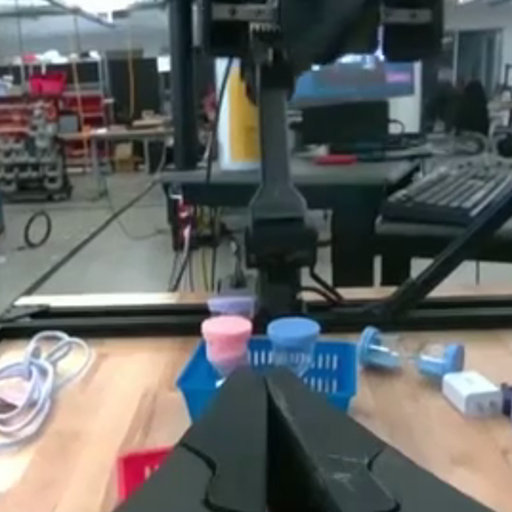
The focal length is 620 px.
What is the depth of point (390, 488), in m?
0.065
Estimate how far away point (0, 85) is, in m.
4.868
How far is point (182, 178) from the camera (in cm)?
116.3
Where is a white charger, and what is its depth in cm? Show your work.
Position in the image: (474, 394)
Endpoints: (444, 393), (501, 393)
Apparent size = 501 - 444 = 57 px
Actual size ≈ 4.9 cm
Distance = focal length * actual size / apparent size = 620 * 4.9 / 57 = 53.3 cm
